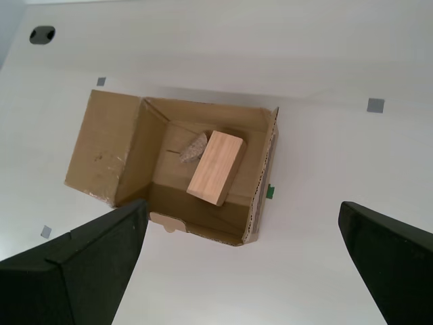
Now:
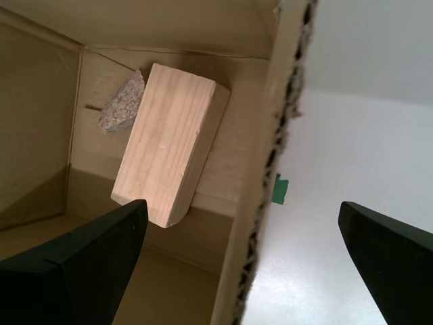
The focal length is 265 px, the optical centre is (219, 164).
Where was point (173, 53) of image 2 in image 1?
[218, 127]
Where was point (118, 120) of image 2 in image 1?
[192, 155]
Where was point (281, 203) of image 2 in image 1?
[271, 198]
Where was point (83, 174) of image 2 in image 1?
[161, 187]
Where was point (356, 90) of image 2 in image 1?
[303, 146]
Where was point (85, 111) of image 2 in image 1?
[167, 152]
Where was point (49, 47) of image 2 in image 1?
[157, 121]
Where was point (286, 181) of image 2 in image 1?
[273, 188]
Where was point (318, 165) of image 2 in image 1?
[288, 179]
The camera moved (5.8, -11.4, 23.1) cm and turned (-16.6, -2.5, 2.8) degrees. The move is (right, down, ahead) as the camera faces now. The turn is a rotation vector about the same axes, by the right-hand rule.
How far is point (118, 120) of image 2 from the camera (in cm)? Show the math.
Match in image 1: (192, 155)
Lens distortion: small
With the camera's turn undone = (192, 155) rotated by (16.6, 2.5, -2.8) degrees = (200, 76)
Disparity in x = 200 - 118 = 82 px
Pixels from centre = 200 - 219 = -19 px
Depth = (focal length * move right - pixels from centre * move ahead) / disparity = (265 * 5.8 - (-19) * 23.1) / 82 = (1537 - (-438.9)) / 82 = 1975.9 / 82 = 24.1 cm
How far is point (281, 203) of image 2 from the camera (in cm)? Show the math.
Match in image 1: (271, 198)
Lens distortion: small
With the camera's turn undone = (271, 198) rotated by (16.6, 2.5, -2.8) degrees = (283, 118)
Disparity in y = 118 - 203 = -85 px
Pixels from centre = 118 - 164 = -46 px
Depth = (focal length * move down - pixels from centre * move ahead) / disparity = (265 * (-11.4) - (-46) * 23.1) / (-85) = (-3021 - (-1062.6)) / (-85) = -1958.4 / (-85) = 23.0 cm
